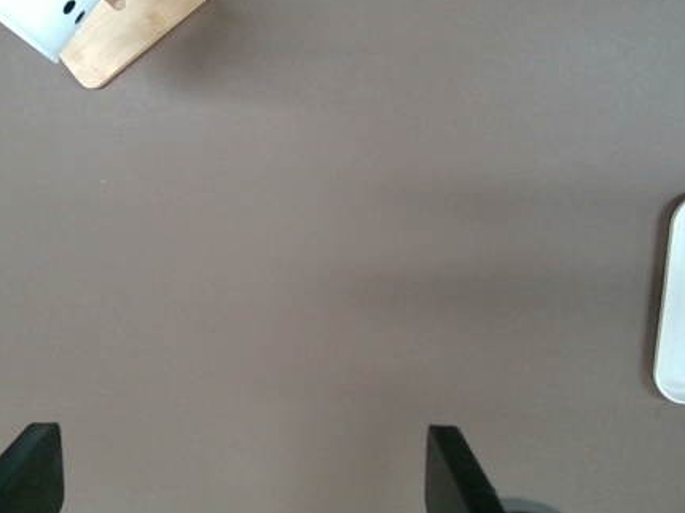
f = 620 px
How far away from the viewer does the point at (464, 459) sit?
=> 0.136 m
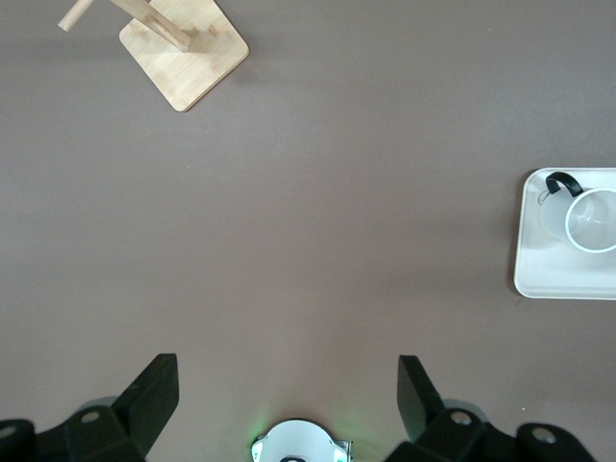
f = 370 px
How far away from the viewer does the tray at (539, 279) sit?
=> 0.636 m
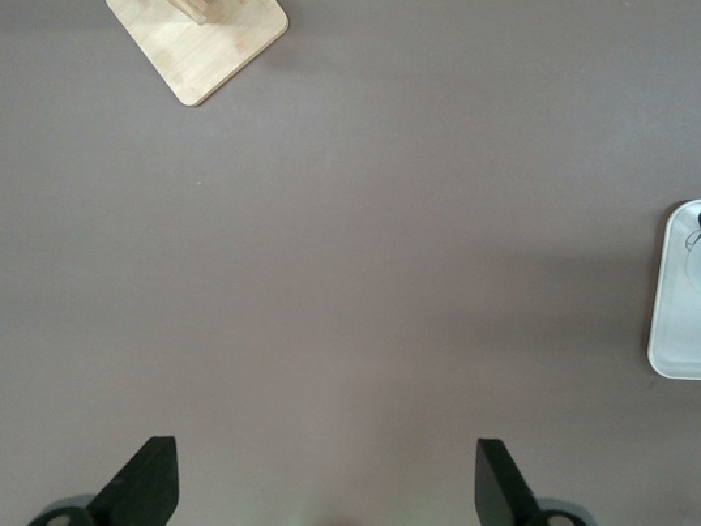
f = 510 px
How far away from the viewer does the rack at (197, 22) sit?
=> 0.596 m
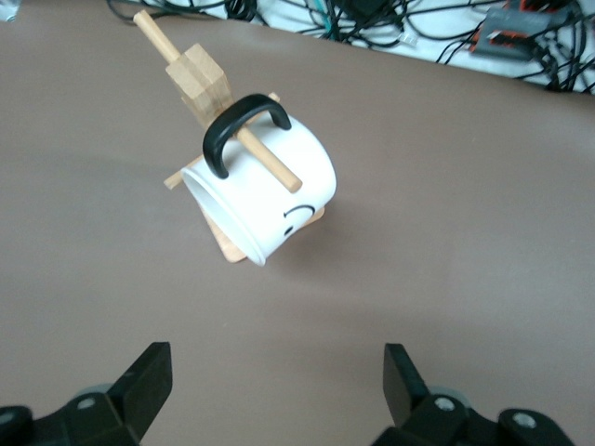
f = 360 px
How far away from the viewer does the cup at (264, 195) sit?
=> 0.245 m
